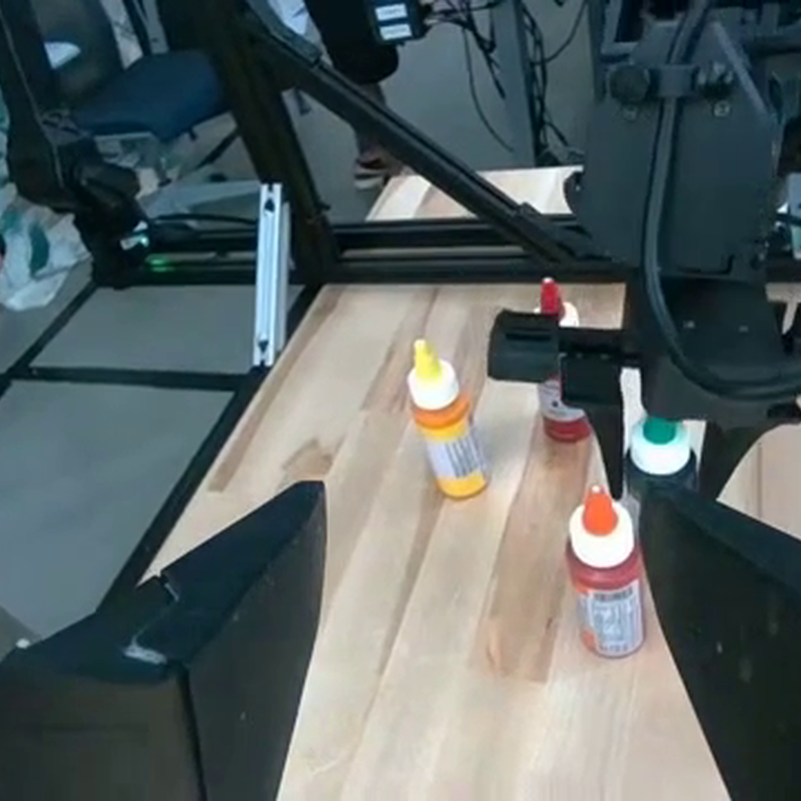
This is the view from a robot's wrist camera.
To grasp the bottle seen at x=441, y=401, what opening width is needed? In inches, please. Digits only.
1.2
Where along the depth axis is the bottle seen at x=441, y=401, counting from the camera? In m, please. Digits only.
0.412
